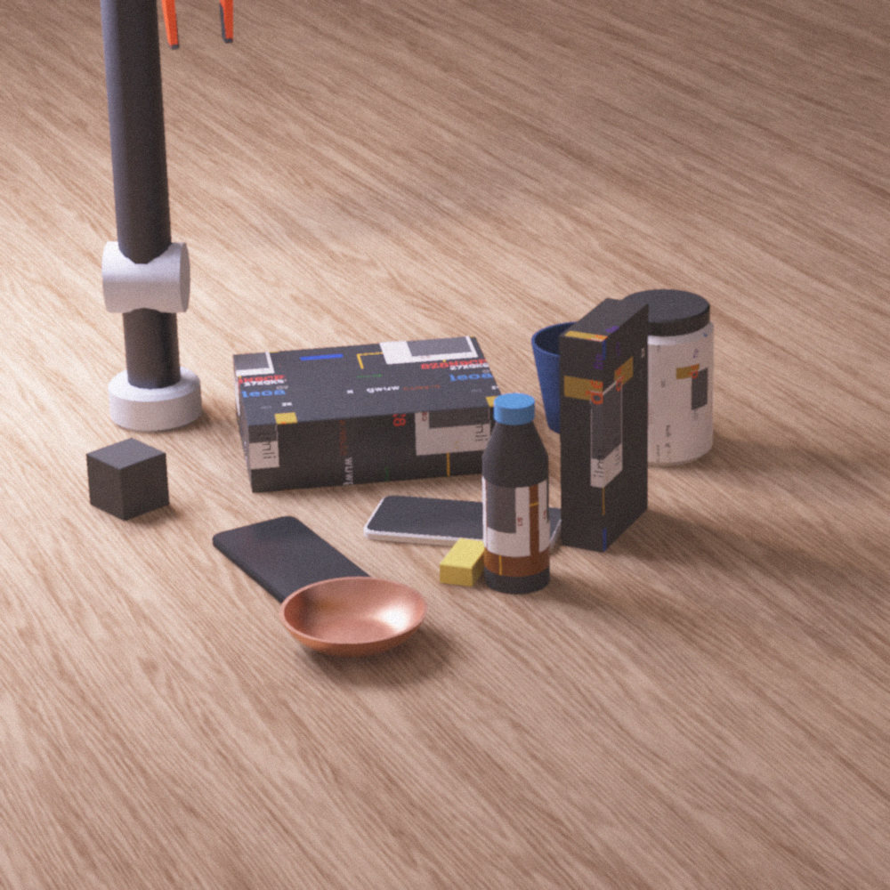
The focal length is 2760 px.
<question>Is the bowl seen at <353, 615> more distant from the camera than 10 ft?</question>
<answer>No.</answer>
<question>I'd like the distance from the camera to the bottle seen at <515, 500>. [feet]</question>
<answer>6.7 ft from the camera.</answer>
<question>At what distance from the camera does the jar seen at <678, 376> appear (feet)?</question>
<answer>Approximately 7.4 ft.</answer>
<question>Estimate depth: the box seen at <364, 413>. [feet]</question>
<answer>It's about 7.4 ft away.</answer>
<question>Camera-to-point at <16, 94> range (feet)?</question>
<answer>Close to 11.1 ft.</answer>
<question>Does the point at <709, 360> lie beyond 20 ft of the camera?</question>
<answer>No.</answer>
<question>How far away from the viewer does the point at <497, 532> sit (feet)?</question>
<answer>Roughly 6.7 ft.</answer>
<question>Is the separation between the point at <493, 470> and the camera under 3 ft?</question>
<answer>No.</answer>
